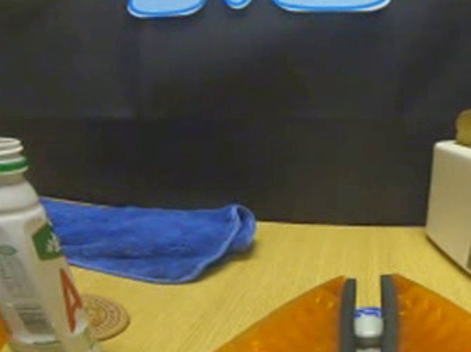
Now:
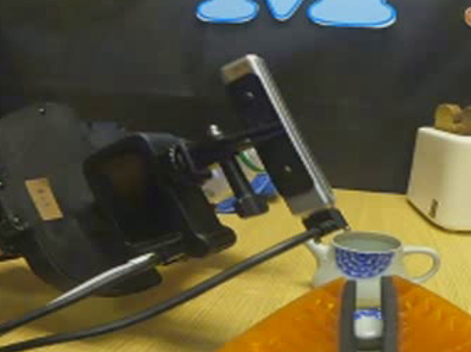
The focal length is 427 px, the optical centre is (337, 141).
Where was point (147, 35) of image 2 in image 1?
[72, 41]
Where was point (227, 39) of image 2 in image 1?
[169, 38]
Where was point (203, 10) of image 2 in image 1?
[136, 3]
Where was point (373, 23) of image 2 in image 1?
[361, 5]
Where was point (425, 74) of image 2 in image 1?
[434, 71]
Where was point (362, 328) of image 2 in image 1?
on the gripper
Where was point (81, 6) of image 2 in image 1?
out of view
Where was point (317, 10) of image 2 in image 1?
out of view
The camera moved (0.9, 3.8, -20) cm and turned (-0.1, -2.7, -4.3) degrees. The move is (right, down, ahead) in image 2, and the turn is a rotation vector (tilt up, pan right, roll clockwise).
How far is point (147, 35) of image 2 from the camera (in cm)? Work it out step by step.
Same point in image 1: (72, 41)
Lens distortion: too large to triangulate
Estimated depth ≈ 73.6 cm
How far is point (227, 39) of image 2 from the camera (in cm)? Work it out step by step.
Same point in image 1: (169, 38)
Lens distortion: too large to triangulate
Estimated depth ≈ 74.2 cm
